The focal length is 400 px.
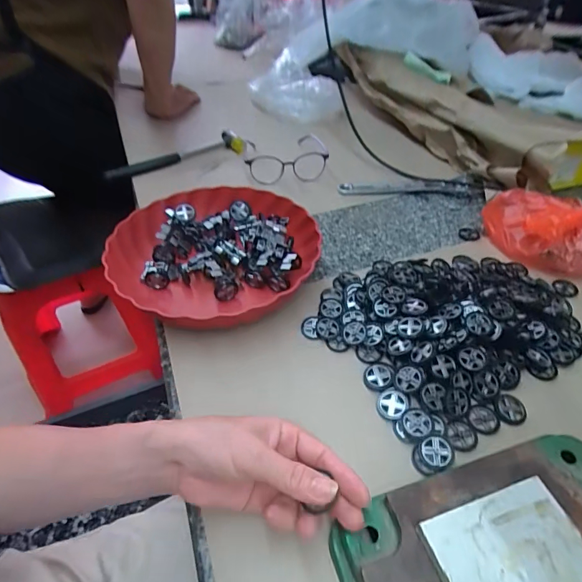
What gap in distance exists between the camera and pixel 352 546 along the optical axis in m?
0.270

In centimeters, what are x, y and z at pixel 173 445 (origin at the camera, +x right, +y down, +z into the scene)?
(-7.8, 10.3, 27.0)

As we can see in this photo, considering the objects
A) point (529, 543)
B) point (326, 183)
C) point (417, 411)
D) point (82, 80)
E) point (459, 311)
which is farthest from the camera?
point (82, 80)

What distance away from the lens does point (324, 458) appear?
0.286 m

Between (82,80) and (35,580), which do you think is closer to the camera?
(35,580)

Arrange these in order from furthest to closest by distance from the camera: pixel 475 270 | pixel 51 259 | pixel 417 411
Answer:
pixel 51 259, pixel 475 270, pixel 417 411

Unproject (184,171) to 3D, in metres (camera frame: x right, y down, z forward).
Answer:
(-0.181, -0.204, 0.686)

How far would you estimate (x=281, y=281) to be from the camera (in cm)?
46.7

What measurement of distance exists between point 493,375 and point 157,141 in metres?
0.872

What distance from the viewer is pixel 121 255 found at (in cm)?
48.2

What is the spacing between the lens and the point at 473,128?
630 millimetres

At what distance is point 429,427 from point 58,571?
37.7 centimetres

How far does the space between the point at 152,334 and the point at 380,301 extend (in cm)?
78.2

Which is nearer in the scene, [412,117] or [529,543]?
[529,543]

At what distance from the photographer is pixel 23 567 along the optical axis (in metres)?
0.380

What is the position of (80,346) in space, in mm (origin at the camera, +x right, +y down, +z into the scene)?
(-706, 187, 1356)

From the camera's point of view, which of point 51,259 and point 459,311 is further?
point 51,259

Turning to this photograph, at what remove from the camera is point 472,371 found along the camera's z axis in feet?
1.246

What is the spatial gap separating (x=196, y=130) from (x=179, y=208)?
0.432 metres

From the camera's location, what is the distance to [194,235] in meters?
0.524

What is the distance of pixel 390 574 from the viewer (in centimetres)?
24.7

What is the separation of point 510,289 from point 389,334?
0.537ft

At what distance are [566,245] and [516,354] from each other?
178 millimetres
